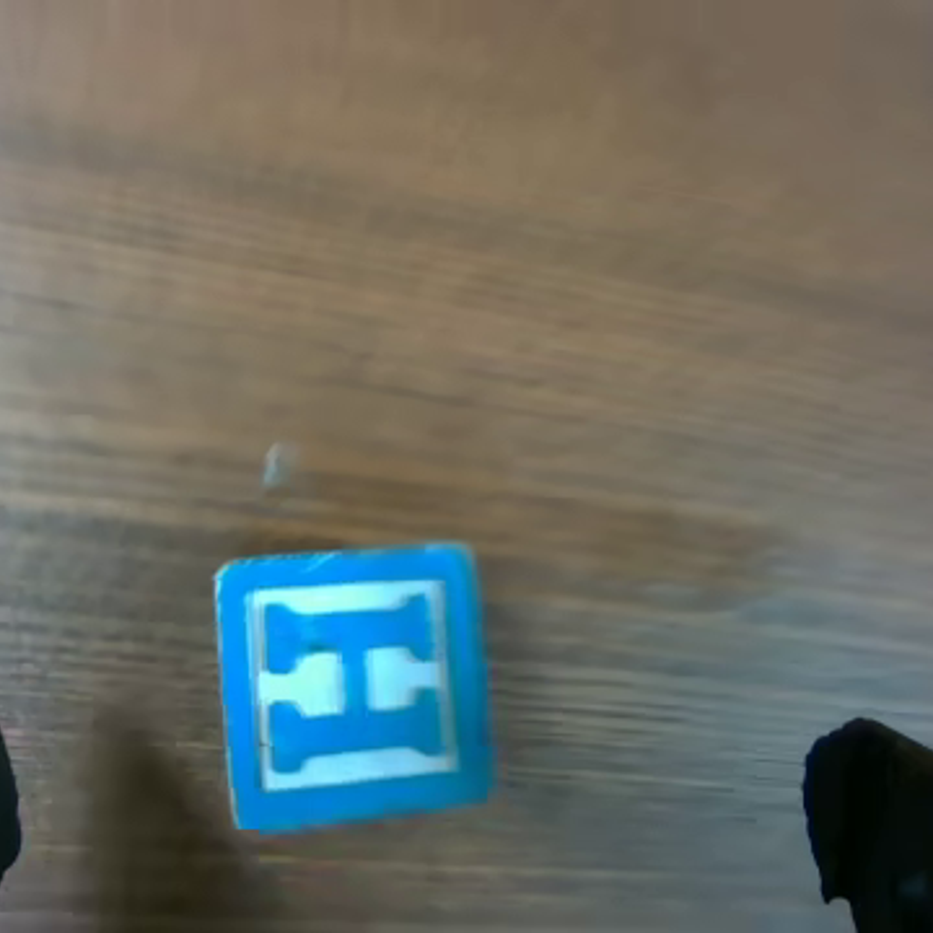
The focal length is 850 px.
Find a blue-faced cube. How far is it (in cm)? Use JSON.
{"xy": [348, 623], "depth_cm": 9.8}
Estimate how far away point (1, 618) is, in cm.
11.8
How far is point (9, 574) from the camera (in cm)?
11.9
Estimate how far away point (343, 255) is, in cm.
13.7
